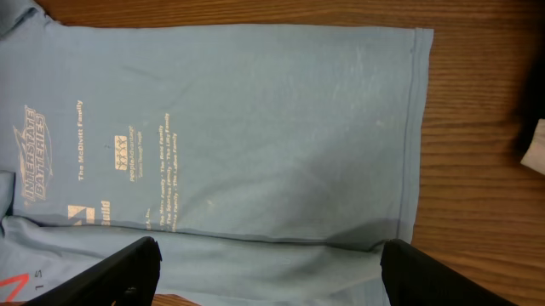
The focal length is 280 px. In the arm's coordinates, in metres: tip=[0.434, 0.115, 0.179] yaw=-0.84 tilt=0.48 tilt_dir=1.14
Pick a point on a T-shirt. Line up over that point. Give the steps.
T-shirt: at (216, 138)
Going straight down, the gripper lands at: (308, 188)
Error right in the picture: about -0.100 m
Error up in the picture: about 0.050 m
Picture right, in the arm's axes = (cos(yaw), sin(yaw)) = (cos(-0.84), sin(-0.84)) = (0.667, -0.745)
Picture up, in the arm's axes = (-sin(yaw), cos(yaw)) = (0.745, 0.667)
Move = error right * picture right + error up * picture up = -0.100 * (0.667, -0.745) + 0.050 * (0.745, 0.667) = (-0.029, 0.108) m
New position = tip + move = (0.434, 0.115) + (-0.029, 0.108) = (0.405, 0.223) m
Distance to move = sqrt((-0.029)^2 + 0.108^2) = 0.112 m
Lined up before the move (within 0.02 m)? 0.112 >= 0.02, so no
